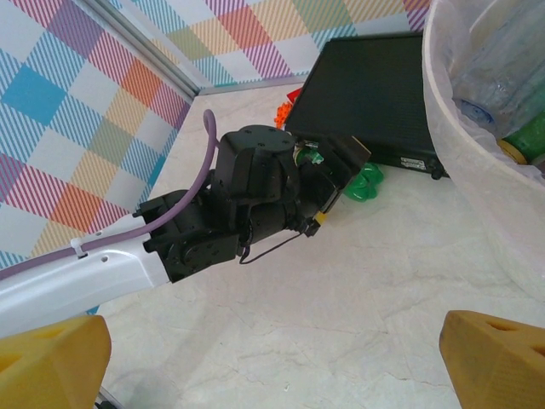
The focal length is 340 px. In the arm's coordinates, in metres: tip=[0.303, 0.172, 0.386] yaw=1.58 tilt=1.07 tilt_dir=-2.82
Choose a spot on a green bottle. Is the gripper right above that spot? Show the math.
Green bottle: pixel (523, 145)
Going straight down, the gripper lands at: (438, 381)
Gap right in the image ~ 0.113 m
Gap up in the image ~ 0.137 m
Image right, in the arm's axes = (cos(yaw), sin(yaw)) = (cos(1.58), sin(1.58)) = (-0.009, 1.000)
Image up, in the arm's axes = (-sin(yaw), cos(yaw)) = (-1.000, -0.009)
Move = gap right * image right + gap up * image up = 0.113 * (-0.009, 1.000) + 0.137 * (-1.000, -0.009) = (-0.138, 0.112) m
Goal = tip + move = (0.303, 0.172) + (-0.138, 0.112) = (0.165, 0.284) m
Distance to move = sqrt((-0.138)**2 + 0.112**2) = 0.178 m
Lined up (within 0.02 m)? 0.178 >= 0.02, so no
